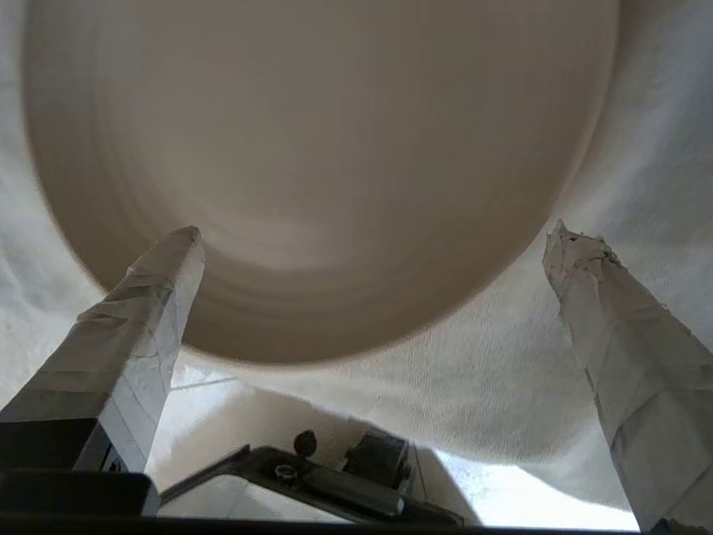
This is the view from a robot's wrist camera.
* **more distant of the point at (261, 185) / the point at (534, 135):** The point at (261, 185).
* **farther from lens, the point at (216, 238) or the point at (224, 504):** The point at (224, 504).
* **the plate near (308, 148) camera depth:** 166 mm.
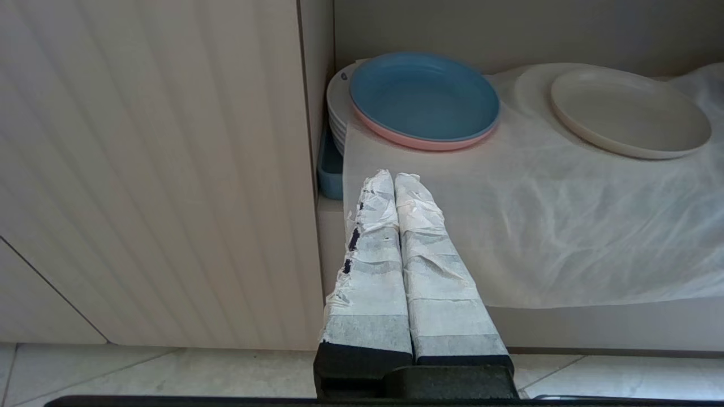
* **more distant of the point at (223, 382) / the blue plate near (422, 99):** The point at (223, 382).
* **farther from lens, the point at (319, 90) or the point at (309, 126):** The point at (319, 90).
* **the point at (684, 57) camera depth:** 785 mm.
